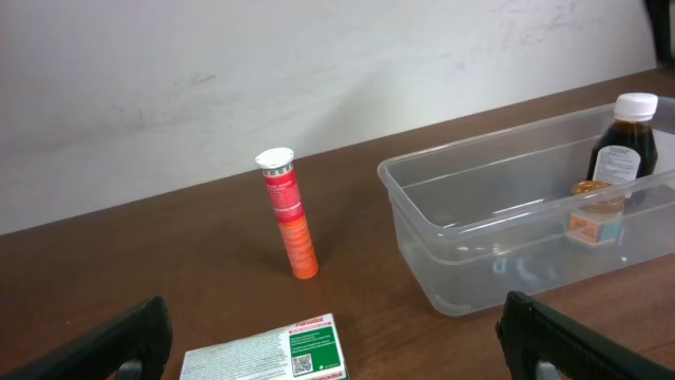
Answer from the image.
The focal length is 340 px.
**Question:** In this wrist-cam shot, is the dark bottle on the left or the right side of the fingers?
**Answer:** right

**Question:** Say whether the container near (483, 202) is left of the gripper. Reply YES or NO.
**Answer:** NO

**Question:** Would the container near (483, 202) remain out ahead of the end effector after it moves 0.2 m forward? Reply YES or NO.
**Answer:** YES

**Question:** how far ahead along the gripper direction is the dark bottle
(in meters) Round it.
**Answer:** 0.26

